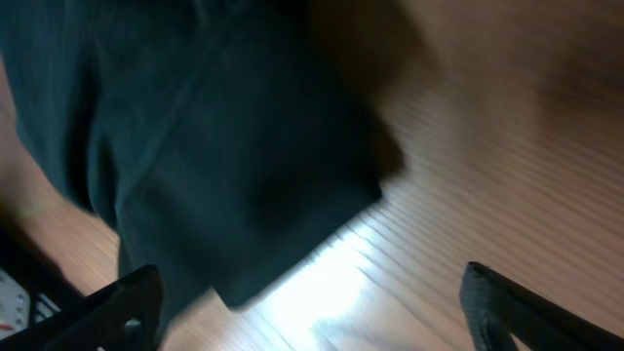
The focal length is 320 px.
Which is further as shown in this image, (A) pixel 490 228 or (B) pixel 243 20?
(A) pixel 490 228

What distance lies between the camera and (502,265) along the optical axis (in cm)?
15.9

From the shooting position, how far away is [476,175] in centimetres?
15.4

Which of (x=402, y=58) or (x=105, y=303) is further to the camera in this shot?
(x=402, y=58)

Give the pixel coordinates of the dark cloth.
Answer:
(195, 146)

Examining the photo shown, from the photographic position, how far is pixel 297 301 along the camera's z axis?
0.21 meters

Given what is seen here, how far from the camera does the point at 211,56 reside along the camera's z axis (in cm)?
13.5

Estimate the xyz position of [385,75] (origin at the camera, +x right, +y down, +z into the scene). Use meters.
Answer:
(0.038, -0.049, 0.158)

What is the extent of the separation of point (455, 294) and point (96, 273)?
1.018 feet

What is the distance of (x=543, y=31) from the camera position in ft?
0.43

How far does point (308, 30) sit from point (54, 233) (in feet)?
1.04

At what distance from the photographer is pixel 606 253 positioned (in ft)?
0.46

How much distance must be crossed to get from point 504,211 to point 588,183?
0.113 feet

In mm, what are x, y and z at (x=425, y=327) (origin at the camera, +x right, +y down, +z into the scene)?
(68, 89, 184)

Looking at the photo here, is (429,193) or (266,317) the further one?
(266,317)

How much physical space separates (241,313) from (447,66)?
8.39 inches

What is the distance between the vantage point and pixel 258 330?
9.23 inches

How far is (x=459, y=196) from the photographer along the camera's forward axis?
0.16m
